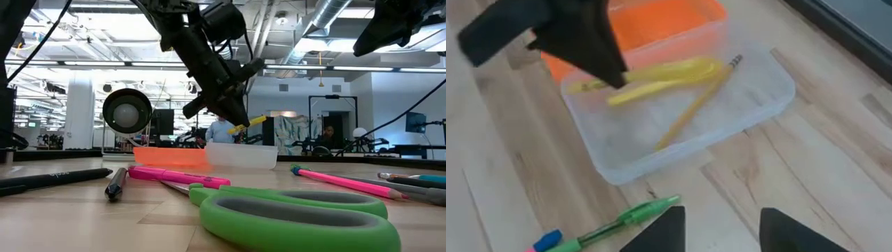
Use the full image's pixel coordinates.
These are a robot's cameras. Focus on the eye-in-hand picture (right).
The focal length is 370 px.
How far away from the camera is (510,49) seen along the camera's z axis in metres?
0.485

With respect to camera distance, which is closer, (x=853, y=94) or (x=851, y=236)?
(x=851, y=236)

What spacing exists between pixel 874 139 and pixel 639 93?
10.00 inches

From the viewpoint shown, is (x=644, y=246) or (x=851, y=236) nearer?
(x=644, y=246)

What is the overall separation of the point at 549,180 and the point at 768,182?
0.214 metres

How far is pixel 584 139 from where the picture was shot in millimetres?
364

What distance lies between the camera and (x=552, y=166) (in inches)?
14.84

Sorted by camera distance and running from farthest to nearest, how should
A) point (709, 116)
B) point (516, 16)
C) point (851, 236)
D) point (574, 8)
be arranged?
1. point (709, 116)
2. point (851, 236)
3. point (574, 8)
4. point (516, 16)

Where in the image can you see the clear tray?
(750, 103)

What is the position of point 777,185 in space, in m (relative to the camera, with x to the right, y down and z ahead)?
(0.104, 0.057, 0.351)

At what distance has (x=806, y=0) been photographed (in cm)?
49.4

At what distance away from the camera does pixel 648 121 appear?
0.400 m

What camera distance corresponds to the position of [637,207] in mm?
339

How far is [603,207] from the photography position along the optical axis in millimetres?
347

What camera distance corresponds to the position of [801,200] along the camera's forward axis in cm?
34.0

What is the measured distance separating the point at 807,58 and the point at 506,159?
14.20 inches

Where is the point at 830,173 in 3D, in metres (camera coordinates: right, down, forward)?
(0.159, 0.047, 0.356)

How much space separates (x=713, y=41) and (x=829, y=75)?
5.62 inches
